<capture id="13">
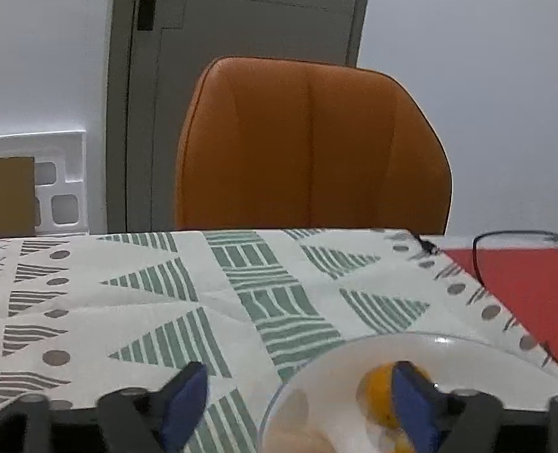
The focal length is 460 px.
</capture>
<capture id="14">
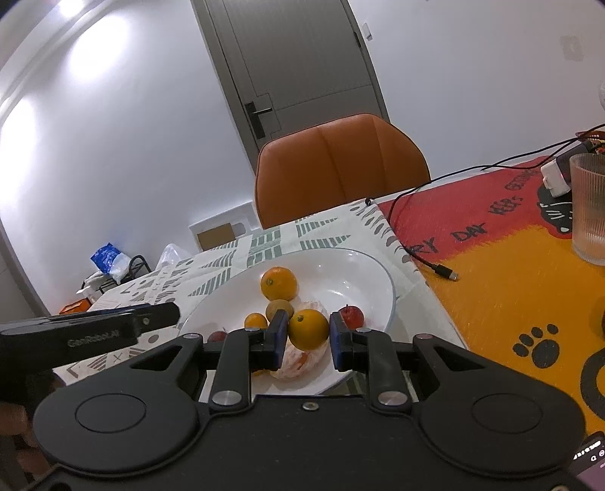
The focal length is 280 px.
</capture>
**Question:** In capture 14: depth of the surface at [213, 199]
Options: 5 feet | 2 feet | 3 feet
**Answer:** 5 feet

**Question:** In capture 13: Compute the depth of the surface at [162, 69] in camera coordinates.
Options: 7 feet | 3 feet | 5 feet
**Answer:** 5 feet

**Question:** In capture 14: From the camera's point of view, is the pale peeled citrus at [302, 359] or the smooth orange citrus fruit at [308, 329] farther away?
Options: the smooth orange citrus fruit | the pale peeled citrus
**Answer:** the pale peeled citrus

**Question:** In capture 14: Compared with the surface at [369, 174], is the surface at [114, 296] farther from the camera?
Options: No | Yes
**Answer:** No

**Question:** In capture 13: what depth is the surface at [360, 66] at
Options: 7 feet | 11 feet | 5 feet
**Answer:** 5 feet

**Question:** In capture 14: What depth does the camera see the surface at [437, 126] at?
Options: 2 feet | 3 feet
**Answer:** 3 feet

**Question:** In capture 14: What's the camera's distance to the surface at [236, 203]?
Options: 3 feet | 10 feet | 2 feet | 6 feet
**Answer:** 6 feet

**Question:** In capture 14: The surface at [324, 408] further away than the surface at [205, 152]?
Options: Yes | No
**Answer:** No

